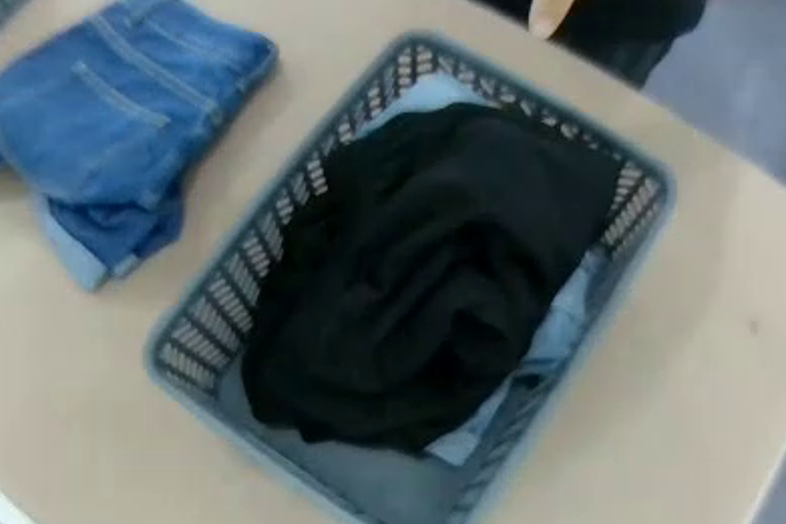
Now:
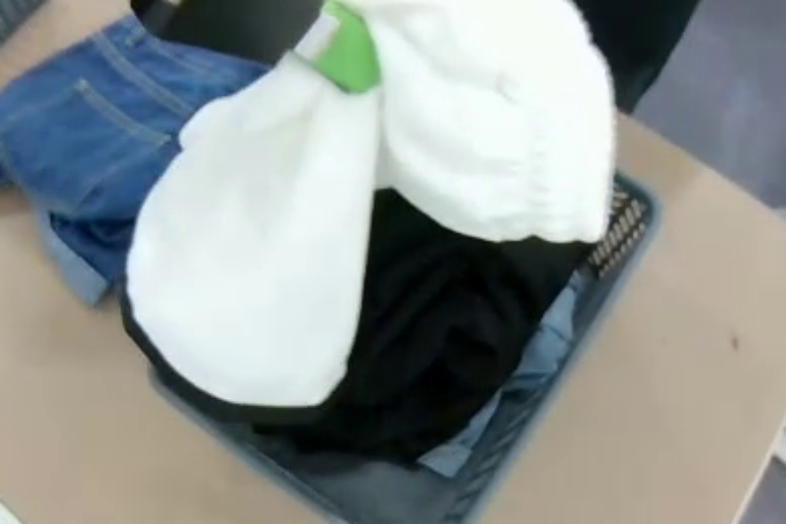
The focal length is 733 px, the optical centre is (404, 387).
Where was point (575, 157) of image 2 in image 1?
moved
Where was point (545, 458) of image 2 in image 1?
[557, 446]
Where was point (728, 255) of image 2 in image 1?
[745, 236]
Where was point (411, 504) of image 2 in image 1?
[417, 495]
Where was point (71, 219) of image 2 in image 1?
[69, 204]
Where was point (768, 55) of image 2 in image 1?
[781, 33]
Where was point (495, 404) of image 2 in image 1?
[505, 390]
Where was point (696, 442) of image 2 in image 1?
[712, 429]
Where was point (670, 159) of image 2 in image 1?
[684, 137]
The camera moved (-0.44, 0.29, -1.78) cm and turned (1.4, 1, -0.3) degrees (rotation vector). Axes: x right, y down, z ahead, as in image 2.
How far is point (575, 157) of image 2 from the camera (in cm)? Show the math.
Match in image 1: it moved, so can't triangulate
Depth ≈ 24.2 cm
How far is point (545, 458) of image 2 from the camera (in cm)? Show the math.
Match in image 1: (557, 446)
Lens distortion: small
With the camera's turn undone = (557, 446) rotated by (-1.4, -1, 0.3) degrees = (544, 465)
Parallax in y = 465 - 458 = 7 px, too small to triangulate
Depth ≈ 55.6 cm
